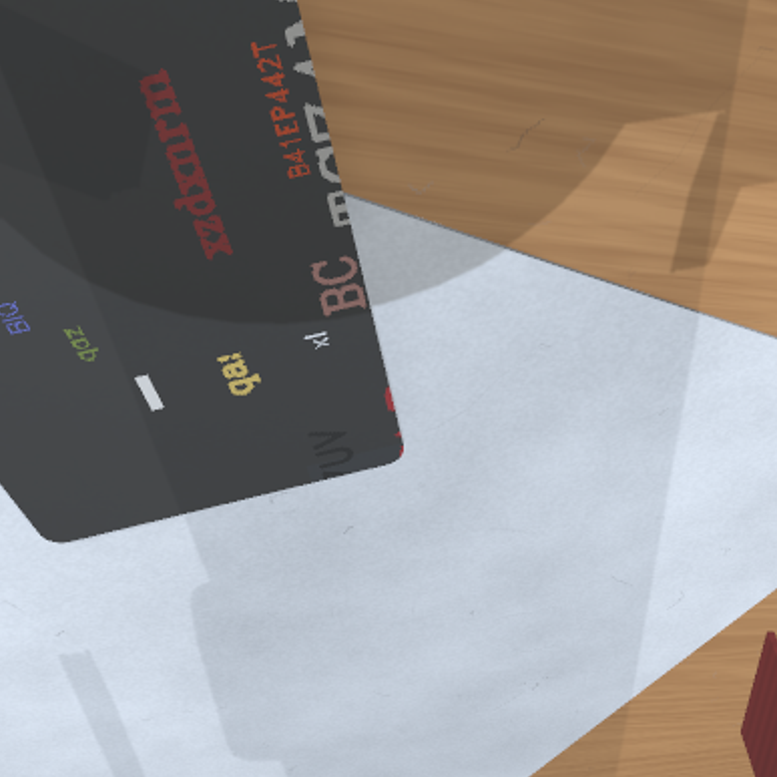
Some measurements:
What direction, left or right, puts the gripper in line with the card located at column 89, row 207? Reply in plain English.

In the photo, the card located at column 89, row 207 is found to the left of the gripper.

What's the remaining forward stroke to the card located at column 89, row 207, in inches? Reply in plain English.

Measured along the approach axis, the fingertips are short of the card located at column 89, row 207 by 1.4 in.

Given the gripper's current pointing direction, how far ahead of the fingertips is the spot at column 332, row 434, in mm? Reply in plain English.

Along where the gripper points, the separation between its tips and the spot at column 332, row 434 is 52 mm.

